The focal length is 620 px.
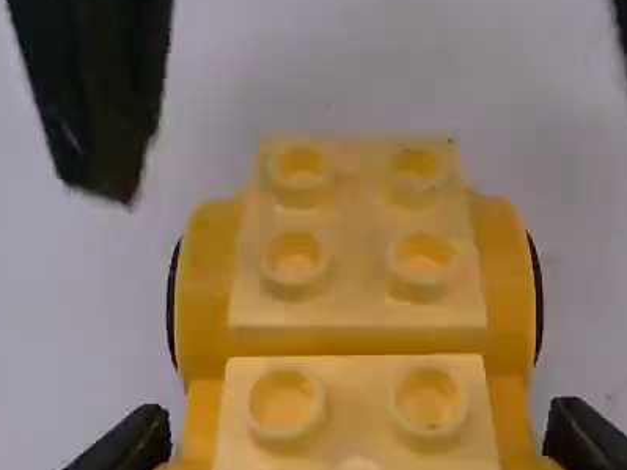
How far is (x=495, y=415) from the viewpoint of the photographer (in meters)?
0.079

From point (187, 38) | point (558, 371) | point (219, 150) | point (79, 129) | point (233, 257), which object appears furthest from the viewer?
point (187, 38)

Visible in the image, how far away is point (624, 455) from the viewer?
2.75 inches

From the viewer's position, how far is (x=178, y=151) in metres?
0.165

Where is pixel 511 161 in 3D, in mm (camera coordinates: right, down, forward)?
(50, -19, 152)

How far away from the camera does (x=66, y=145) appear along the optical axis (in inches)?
2.51

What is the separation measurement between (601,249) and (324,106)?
8.2cm

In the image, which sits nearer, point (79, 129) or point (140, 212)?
point (79, 129)

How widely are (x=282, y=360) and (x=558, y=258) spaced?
8.1cm

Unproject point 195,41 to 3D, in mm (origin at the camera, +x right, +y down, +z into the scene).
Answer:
(-37, -62, 198)

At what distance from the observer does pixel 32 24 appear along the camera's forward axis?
2.35 inches

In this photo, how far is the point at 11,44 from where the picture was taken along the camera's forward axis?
0.673ft

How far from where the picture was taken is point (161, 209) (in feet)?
0.498

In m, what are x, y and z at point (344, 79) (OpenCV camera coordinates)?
(0.009, -0.045, 0.179)

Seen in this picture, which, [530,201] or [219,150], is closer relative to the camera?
[530,201]

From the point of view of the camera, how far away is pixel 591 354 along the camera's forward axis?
11.7cm

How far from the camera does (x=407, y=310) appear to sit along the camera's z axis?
7.7 cm

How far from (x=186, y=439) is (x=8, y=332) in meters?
0.072

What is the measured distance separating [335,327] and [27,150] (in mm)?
128

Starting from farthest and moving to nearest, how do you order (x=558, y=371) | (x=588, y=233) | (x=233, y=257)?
(x=588, y=233), (x=558, y=371), (x=233, y=257)

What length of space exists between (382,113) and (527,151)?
0.040 m

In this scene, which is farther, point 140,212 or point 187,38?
point 187,38

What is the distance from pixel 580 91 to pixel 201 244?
0.408ft
